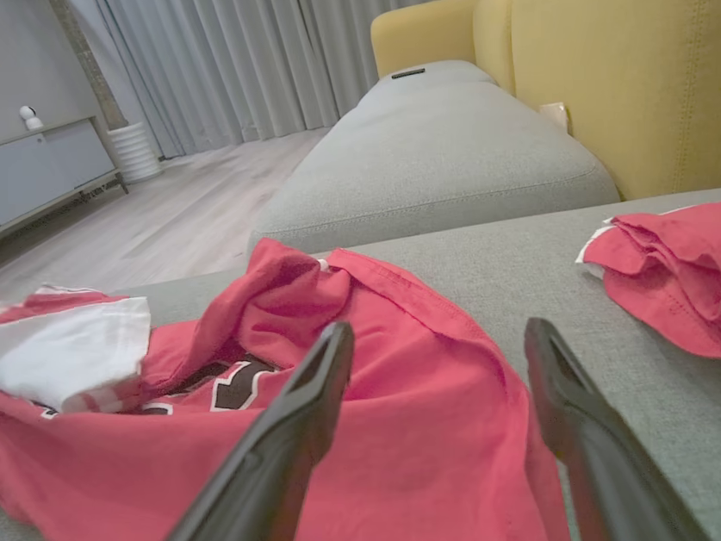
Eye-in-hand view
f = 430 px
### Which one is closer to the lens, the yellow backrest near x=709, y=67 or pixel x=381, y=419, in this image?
Pixel x=381, y=419

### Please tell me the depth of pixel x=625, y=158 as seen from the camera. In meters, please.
0.565 meters

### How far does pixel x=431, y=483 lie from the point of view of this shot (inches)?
6.0 inches

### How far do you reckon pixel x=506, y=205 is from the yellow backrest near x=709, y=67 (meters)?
0.270 meters

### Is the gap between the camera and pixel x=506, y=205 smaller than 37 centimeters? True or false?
False

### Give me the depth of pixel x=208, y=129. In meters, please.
3.861 meters

